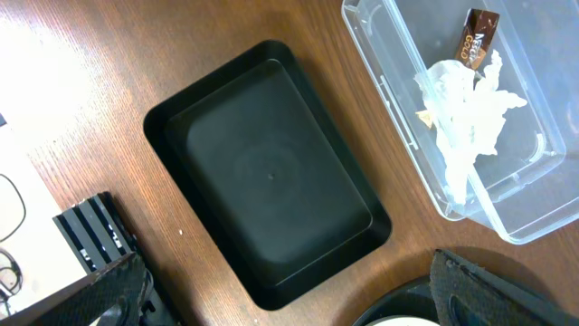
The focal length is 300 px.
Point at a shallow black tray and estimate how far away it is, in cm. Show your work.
Pixel: (244, 137)
Opposite edges: (207, 76), (331, 275)
Size in pixels = √((331 - 207)² + (275 - 76)²) = 234 px
Physical size ≈ 28.3 cm
Distance = focal length · physical size / size in pixels = 300 · 28.3 / 234 = 36.3 cm
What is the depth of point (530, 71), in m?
0.380
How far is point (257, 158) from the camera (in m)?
0.365
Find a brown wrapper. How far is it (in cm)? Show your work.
Pixel: (481, 23)
Opposite edges: (463, 34), (490, 43)
Size in pixels = √((490 - 463)² + (43 - 34)²) = 28 px
Physical size ≈ 3.4 cm
Distance = focal length · physical size / size in pixels = 300 · 3.4 / 28 = 36.4 cm
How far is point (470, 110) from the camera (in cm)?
34.7
